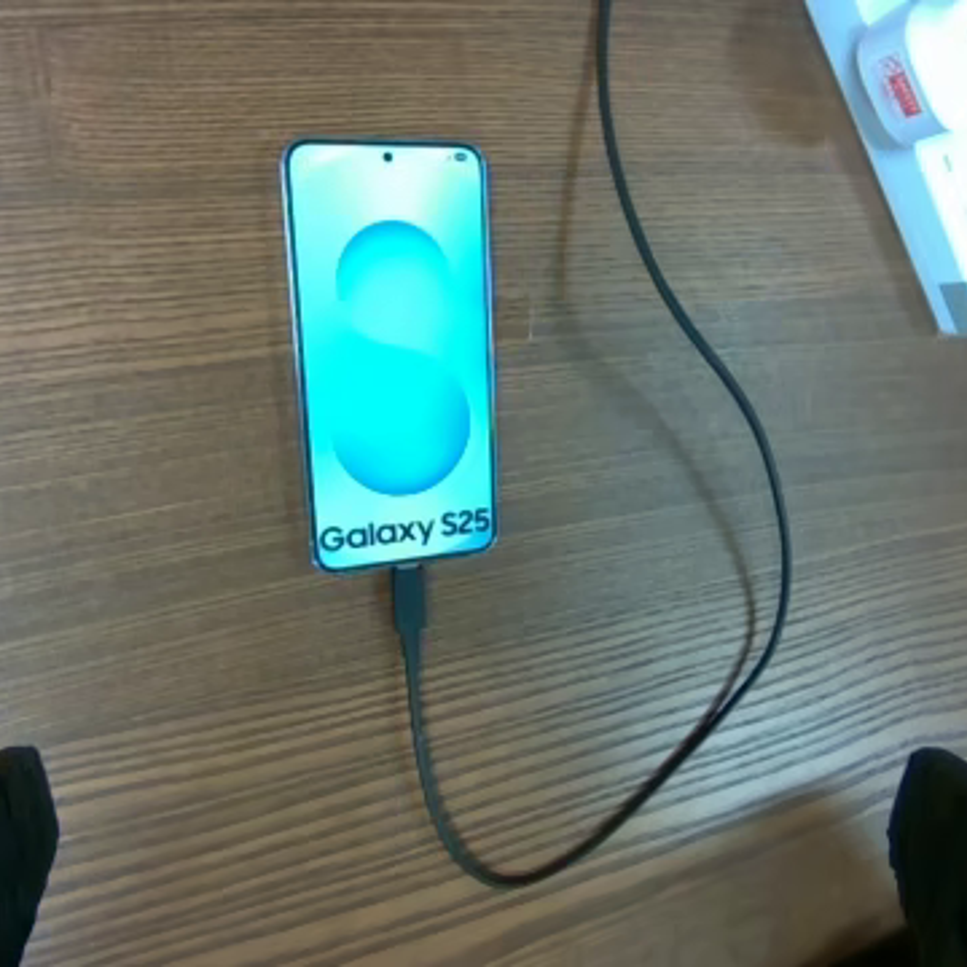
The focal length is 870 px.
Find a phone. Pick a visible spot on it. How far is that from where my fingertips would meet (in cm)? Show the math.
Where the fingertips would meet: at (473, 794), depth ~ 9.5 cm
Phone: at (382, 197), depth ~ 29.3 cm
Forward = object depth - fingertip depth = 29.3 - 9.5 = 19.8 cm
Right of the fingertips ~ -3.3 cm
Down from the fingertips ~ -13.1 cm
Distance = sqrt(forward**2 + right**2 + down**2) = sqrt(19.8**2 + (-3.3)**2 + (-13.1)**2) = 24.0 cm
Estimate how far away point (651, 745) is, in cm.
38.7
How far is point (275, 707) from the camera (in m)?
0.317
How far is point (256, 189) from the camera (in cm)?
28.6
